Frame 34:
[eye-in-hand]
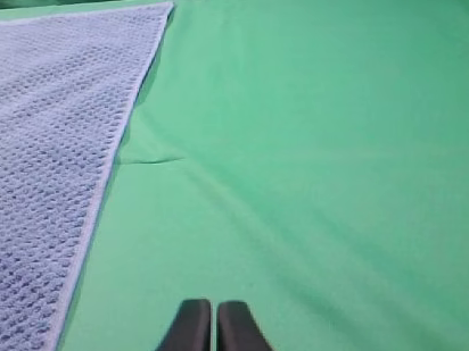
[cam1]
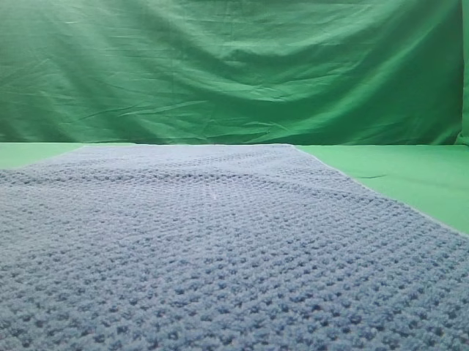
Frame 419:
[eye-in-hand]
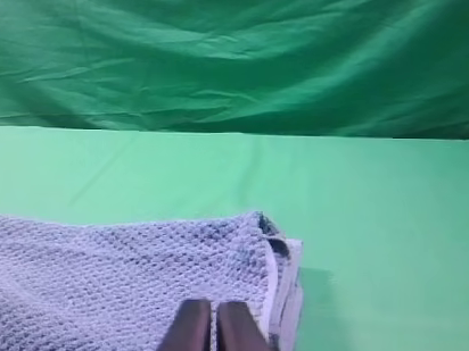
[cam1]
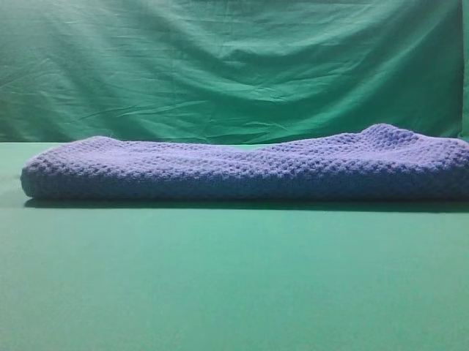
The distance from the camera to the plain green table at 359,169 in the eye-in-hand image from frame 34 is 37.4 centimeters.
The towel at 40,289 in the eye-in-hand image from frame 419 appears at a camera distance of 43.0 centimeters.
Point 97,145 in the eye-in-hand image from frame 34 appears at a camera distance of 42.4 centimeters.
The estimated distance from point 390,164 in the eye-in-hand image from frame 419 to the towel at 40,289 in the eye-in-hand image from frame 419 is 40.8 centimeters.
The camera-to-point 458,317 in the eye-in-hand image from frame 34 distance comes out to 27.5 centimeters.
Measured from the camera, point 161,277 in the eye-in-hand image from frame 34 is 31.5 centimeters away.
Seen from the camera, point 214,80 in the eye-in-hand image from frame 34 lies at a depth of 50.0 centimeters.
